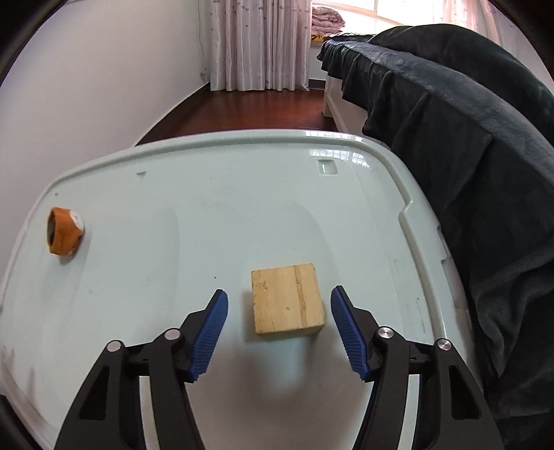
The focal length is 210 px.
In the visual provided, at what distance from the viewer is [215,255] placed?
0.156 metres

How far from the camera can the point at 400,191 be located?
20.1 cm

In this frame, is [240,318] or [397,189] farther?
[397,189]

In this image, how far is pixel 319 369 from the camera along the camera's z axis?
0.364ft

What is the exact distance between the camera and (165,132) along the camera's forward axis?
1.039m

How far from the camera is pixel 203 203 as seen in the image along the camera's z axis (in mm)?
187

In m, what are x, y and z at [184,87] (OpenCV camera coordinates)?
(-0.673, -1.082, 1.103)

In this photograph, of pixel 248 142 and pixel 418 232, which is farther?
pixel 248 142

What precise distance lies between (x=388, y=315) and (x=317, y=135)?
0.730 ft

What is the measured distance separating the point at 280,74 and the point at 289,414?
6.178 ft

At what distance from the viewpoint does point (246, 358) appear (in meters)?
0.115

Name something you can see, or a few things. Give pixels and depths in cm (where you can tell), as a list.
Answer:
- wooden block (288, 302): 10.4 cm
- small fabric cup (64, 231)
- draped blanket (467, 166)
- plastic lid (207, 194): 19.4 cm

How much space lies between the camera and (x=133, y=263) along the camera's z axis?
15.0 centimetres

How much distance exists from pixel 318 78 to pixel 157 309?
6.538 feet

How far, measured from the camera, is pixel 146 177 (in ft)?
0.701

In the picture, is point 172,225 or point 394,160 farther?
point 394,160

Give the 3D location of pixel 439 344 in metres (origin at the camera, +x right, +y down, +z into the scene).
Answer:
(0.066, 0.043, 0.061)

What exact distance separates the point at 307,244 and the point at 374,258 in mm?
55
